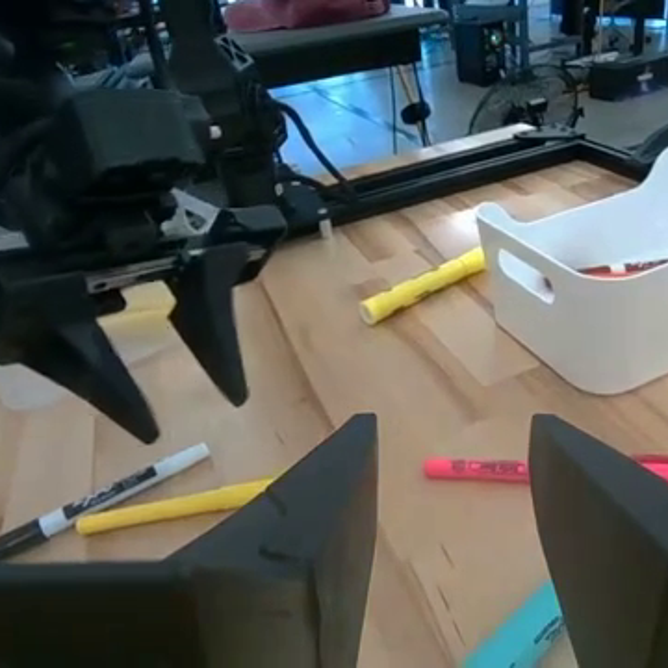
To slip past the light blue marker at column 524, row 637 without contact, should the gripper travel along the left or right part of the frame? left
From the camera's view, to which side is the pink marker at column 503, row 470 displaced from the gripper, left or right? right
